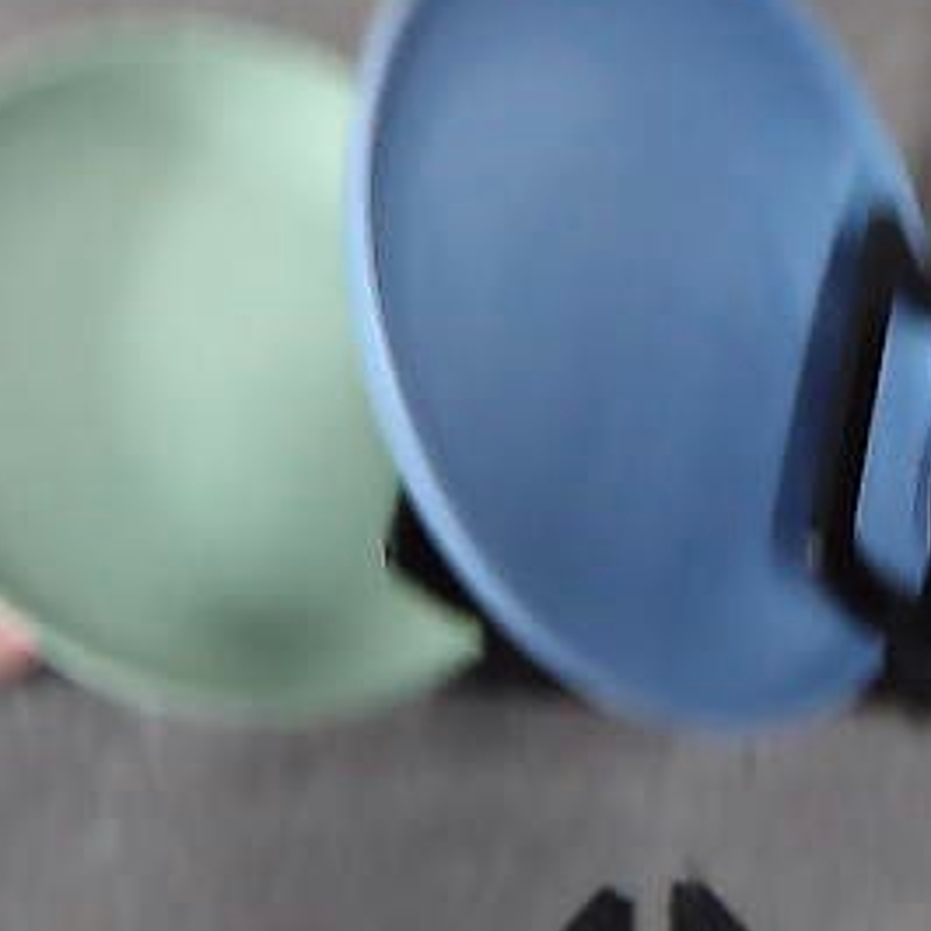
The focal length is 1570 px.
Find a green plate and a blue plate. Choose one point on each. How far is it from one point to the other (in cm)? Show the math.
Green plate: pixel (120, 425), depth: about 43.2 cm
Blue plate: pixel (621, 155), depth: about 37.3 cm
Offset across the image: about 15.0 cm
Depth offset = 43.2 - 37.3 = 5.9 cm
Distance = sqrt(offset across the image^2 + depth offset^2) = sqrt(15.0^2 + 5.9^2) = 16.1 cm
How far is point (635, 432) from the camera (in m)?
0.372
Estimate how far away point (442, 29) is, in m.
0.319
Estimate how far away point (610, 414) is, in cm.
36.6
